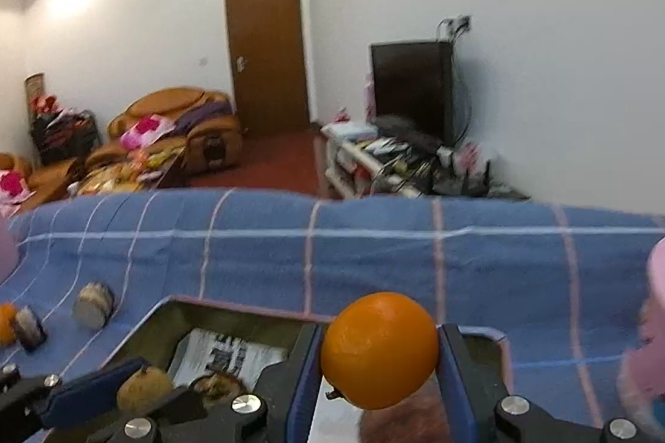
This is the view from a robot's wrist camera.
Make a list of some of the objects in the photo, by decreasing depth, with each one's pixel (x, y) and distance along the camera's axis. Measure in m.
brown leather sofa: [215, 143], 2.988 m
pink pillow: [147, 131], 2.894 m
white tv stand: [350, 170], 2.092 m
black television: [413, 81], 1.568 m
newspaper: [200, 353], 0.214 m

